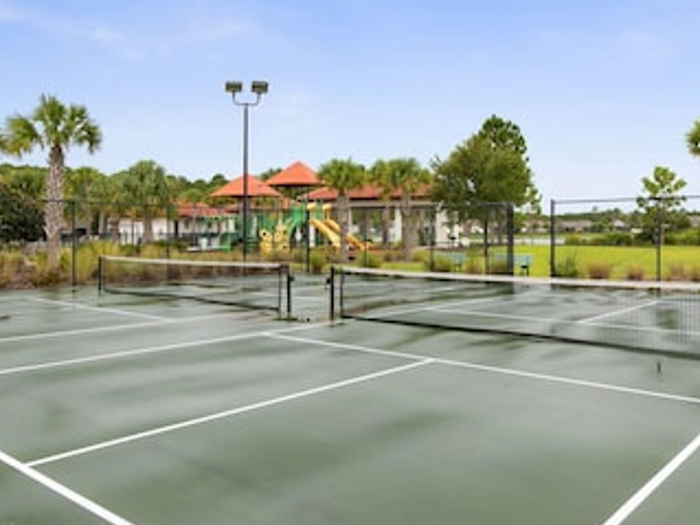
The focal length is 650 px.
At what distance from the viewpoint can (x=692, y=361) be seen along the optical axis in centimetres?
935

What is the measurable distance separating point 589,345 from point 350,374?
4444mm

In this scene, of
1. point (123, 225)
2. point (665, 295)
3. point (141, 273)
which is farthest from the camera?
point (123, 225)

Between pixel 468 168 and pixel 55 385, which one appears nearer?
pixel 55 385

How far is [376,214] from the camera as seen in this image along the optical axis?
6236cm

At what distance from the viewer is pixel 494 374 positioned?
8441mm

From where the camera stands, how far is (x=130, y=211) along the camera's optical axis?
43.3 meters

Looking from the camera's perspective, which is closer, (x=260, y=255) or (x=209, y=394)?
(x=209, y=394)

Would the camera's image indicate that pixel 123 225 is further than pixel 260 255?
Yes

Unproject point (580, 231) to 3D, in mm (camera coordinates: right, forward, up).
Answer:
(9794, 27775, 1286)

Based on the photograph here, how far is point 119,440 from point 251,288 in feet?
48.6

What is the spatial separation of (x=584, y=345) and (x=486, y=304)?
612 cm

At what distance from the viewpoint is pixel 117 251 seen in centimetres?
2421

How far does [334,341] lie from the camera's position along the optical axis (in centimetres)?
1100

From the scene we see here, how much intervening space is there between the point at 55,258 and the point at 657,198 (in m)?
20.1

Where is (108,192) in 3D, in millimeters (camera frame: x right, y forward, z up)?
(-20010, 53005, 5764)

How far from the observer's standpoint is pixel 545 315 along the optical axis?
14690mm

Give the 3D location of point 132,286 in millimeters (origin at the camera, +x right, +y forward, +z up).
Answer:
(-7257, 21348, -822)

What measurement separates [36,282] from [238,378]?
52.2 ft

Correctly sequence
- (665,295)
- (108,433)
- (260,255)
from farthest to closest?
(260,255), (665,295), (108,433)

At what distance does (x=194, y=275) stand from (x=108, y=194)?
101 feet

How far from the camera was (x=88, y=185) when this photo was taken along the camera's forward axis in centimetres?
5068

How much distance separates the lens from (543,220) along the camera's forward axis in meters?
24.9
